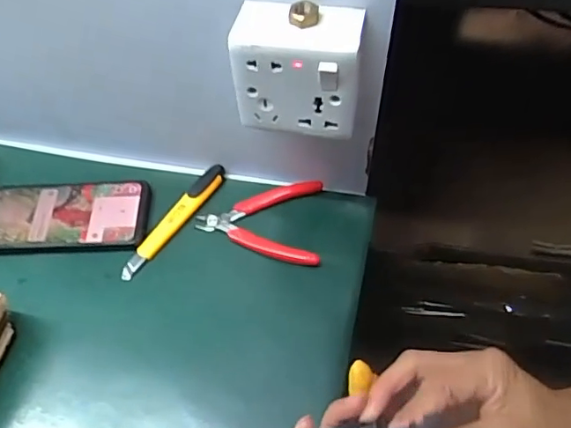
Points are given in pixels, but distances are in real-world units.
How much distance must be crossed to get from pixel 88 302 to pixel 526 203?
772 millimetres

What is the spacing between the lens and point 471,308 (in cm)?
76.9

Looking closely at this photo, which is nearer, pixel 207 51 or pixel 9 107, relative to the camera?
pixel 207 51

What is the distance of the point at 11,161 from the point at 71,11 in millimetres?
223

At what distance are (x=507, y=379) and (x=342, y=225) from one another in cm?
20.1

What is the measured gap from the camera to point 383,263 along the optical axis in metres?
0.706

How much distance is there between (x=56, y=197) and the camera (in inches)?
20.55

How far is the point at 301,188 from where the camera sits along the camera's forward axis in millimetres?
521

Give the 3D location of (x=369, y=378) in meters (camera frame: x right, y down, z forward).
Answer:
(0.056, 0.109, 0.356)

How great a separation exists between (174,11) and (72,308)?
27.4cm

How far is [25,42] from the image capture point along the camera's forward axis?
440 mm

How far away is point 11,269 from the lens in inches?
19.26

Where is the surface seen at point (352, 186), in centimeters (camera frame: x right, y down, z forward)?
(6.5, -2.7, 52.1)

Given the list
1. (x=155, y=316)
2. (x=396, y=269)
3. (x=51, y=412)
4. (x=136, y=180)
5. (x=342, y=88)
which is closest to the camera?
(x=342, y=88)

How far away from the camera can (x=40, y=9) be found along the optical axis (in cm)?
41.1

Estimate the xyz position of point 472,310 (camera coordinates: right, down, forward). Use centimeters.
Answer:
(26.5, 13.7, 77.2)

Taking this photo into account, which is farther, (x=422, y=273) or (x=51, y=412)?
(x=422, y=273)

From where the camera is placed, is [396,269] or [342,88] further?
[396,269]

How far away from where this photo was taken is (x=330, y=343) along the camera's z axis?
46.5cm

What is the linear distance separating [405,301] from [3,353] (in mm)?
552

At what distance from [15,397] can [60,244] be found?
14.2 cm

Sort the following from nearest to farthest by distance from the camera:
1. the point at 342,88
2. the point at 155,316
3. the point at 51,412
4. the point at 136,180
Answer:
the point at 342,88
the point at 51,412
the point at 155,316
the point at 136,180

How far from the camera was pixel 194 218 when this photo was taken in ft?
1.685
